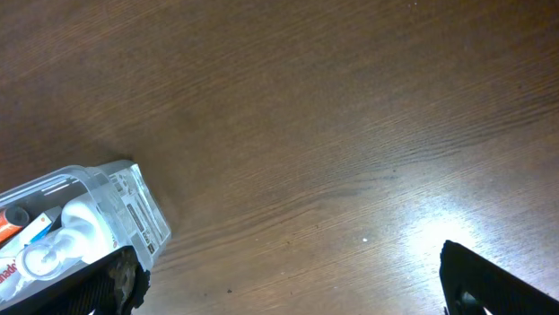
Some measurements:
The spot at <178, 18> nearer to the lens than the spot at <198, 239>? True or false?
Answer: True
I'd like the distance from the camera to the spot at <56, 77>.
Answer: 323 millimetres
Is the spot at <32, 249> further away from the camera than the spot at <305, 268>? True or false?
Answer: False
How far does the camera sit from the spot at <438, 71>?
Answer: 318 millimetres
